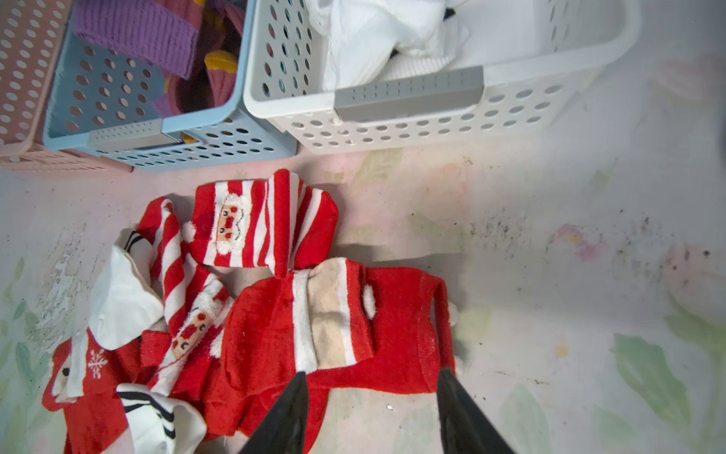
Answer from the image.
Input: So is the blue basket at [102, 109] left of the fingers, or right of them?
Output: left
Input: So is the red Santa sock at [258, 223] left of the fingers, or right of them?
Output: left
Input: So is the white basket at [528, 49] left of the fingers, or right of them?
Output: right
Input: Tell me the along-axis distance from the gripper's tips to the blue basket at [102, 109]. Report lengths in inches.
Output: around 8.7 in
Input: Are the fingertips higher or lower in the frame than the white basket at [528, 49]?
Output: lower
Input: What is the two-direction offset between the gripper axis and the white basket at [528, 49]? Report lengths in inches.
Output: 5.1 in right, 4.8 in up
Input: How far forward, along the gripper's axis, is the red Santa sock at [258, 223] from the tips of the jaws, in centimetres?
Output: around 15.4 cm
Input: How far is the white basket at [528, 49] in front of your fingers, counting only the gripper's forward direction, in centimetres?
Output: around 18.5 cm
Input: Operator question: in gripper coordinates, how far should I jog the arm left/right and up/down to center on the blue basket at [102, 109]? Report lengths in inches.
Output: 10.7 in left, 3.1 in up
